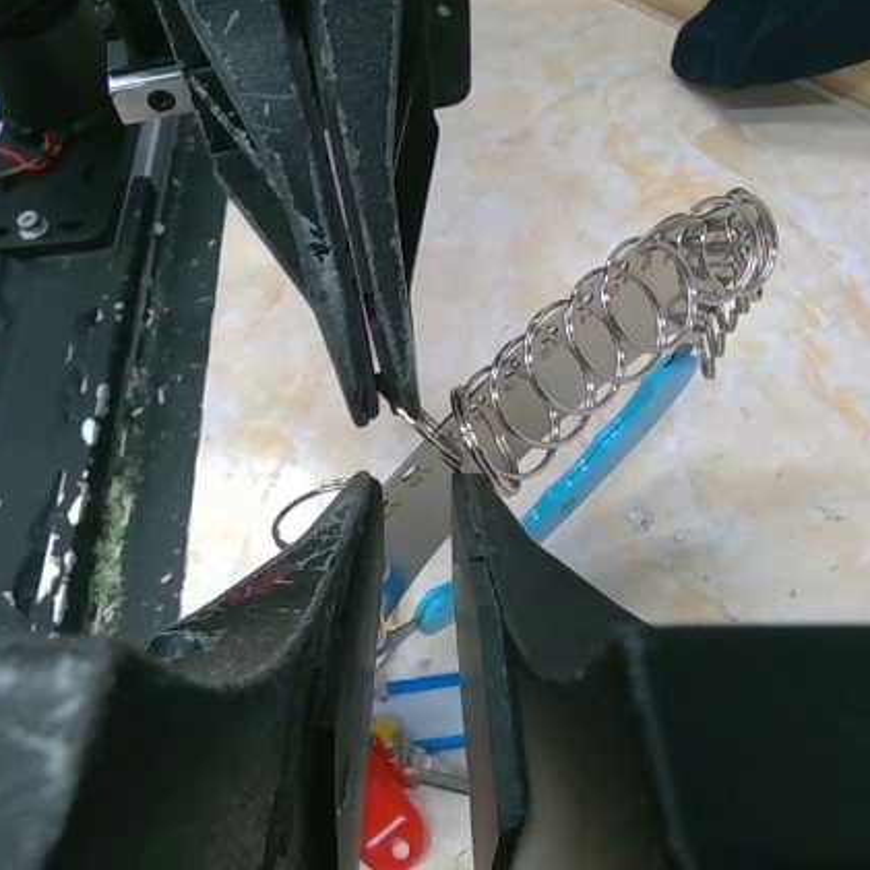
Moving straight at a fixed speed, which of the red tag at [393, 840] or the coil at [674, 290] would take the camera more seconds to touch?
Answer:
the red tag
Viewing this image upside down (turned, not mirrored), which side of the coil at [674, 290] is the red tag at [393, 840] on, left or right?
Answer:
right
Camera's view: is leftward or rightward the way to push the red tag at [393, 840] so it ends up touching the coil at [674, 290]?
Answer:
rightward
With only the camera's flash lighting them and equally reflective surfaces, which should I tell someone will look brighter, the coil at [674, 290] or the red tag at [393, 840]?
Answer:
the coil
